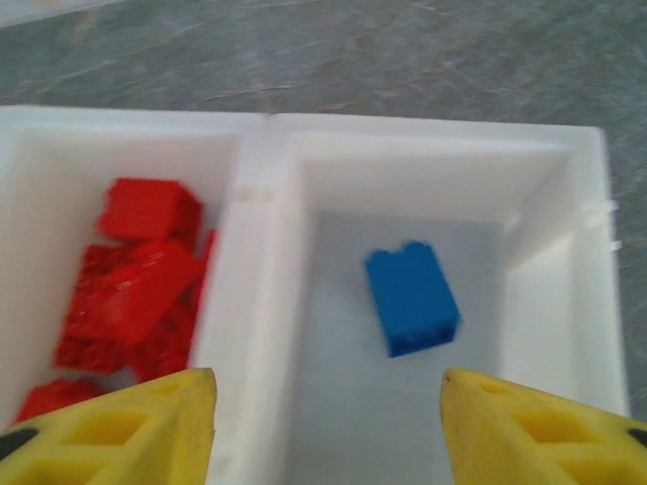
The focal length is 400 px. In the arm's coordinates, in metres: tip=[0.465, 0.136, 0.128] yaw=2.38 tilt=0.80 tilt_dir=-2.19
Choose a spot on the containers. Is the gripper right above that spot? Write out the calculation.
Containers: pixel (253, 293)
Where the gripper would land: (361, 381)
Offset right in the image ~ -0.030 m
Offset up in the image ~ 0.029 m
Image right, in the arm's axes = (cos(yaw), sin(yaw)) = (cos(2.38), sin(2.38)) = (-0.724, 0.690)
Image up, in the arm's axes = (-sin(yaw), cos(yaw)) = (-0.690, -0.724)
Move = offset right * image right + offset up * image up = -0.030 * (-0.724, 0.690) + 0.029 * (-0.690, -0.724) = (0.002, -0.042) m
Goal = tip + move = (0.465, 0.136) + (0.002, -0.042) = (0.467, 0.094) m
Length of the move = sqrt(0.002**2 + (-0.042)**2) = 0.042 m
Lined up (within 0.02 m)? 0.042 >= 0.02, so no
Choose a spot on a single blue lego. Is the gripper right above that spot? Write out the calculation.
Single blue lego: pixel (408, 297)
Where the gripper would land: (361, 381)
Offset right in the image ~ 0.023 m
Offset up in the image ~ 0.035 m
Image right, in the arm's axes = (cos(yaw), sin(yaw)) = (cos(2.38), sin(2.38)) = (-0.724, 0.690)
Image up, in the arm's axes = (-sin(yaw), cos(yaw)) = (-0.690, -0.724)
Move = offset right * image right + offset up * image up = 0.023 * (-0.724, 0.690) + 0.035 * (-0.690, -0.724) = (-0.041, -0.009) m
Goal = tip + move = (0.465, 0.136) + (-0.041, -0.009) = (0.424, 0.127) m
Length of the move = sqrt((-0.041)**2 + (-0.009)**2) = 0.042 m
Lined up (within 0.02 m)? 0.042 >= 0.02, so no
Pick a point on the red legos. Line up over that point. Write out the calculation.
Red legos: pixel (130, 284)
Where the gripper would land: (361, 381)
Offset right in the image ~ -0.101 m
Offset up in the image ~ 0.042 m
Image right, in the arm's axes = (cos(yaw), sin(yaw)) = (cos(2.38), sin(2.38)) = (-0.724, 0.690)
Image up, in the arm's axes = (-sin(yaw), cos(yaw)) = (-0.690, -0.724)
Move = offset right * image right + offset up * image up = -0.101 * (-0.724, 0.690) + 0.042 * (-0.690, -0.724) = (0.044, -0.100) m
Goal = tip + move = (0.465, 0.136) + (0.044, -0.100) = (0.509, 0.036) m
Length of the move = sqrt(0.044**2 + (-0.100)**2) = 0.109 m
Already lined up (within 0.02 m)? 0.109 >= 0.02, so no
